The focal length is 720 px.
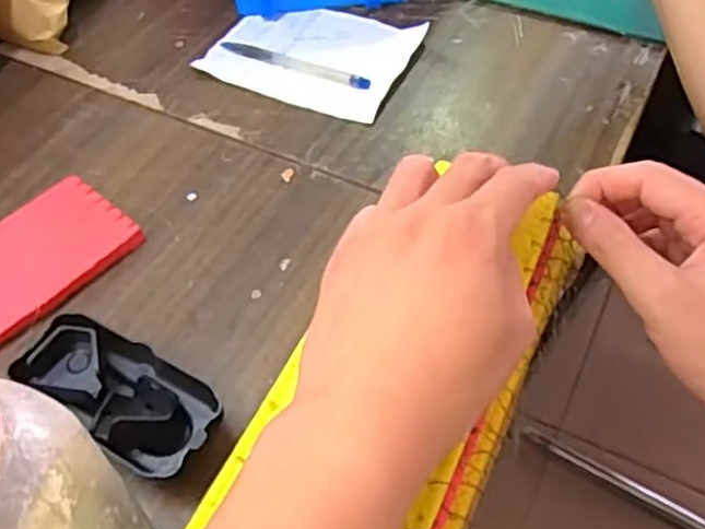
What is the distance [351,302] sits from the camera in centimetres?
28.3

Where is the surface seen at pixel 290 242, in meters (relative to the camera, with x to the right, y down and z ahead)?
(-0.039, -0.014, 0.448)

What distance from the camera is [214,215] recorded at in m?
0.463

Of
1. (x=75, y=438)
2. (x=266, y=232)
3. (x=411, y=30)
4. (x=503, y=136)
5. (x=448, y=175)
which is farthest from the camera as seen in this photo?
(x=411, y=30)

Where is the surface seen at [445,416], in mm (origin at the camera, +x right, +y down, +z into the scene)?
(32, 52, 253)

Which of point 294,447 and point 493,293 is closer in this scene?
point 294,447

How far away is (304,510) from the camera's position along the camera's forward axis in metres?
0.215

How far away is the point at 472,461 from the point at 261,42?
384 mm

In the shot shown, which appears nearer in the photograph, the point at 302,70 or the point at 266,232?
the point at 266,232

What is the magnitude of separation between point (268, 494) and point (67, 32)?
1.581 ft

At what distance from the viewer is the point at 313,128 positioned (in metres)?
0.508

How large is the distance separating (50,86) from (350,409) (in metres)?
0.424

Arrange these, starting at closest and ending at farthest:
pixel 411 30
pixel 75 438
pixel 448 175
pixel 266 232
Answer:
pixel 75 438 → pixel 448 175 → pixel 266 232 → pixel 411 30

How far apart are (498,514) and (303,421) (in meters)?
0.826

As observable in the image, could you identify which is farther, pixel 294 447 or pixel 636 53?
pixel 636 53

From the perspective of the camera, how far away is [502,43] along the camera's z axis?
1.848ft

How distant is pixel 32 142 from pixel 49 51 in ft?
0.326

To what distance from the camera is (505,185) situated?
30.4 centimetres

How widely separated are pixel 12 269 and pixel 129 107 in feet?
0.531

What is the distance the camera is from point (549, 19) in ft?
1.900

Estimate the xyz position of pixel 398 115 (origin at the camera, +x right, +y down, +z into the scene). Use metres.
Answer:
(0.033, -0.108, 0.515)

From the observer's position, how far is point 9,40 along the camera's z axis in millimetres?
572

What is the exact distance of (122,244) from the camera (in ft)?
1.441
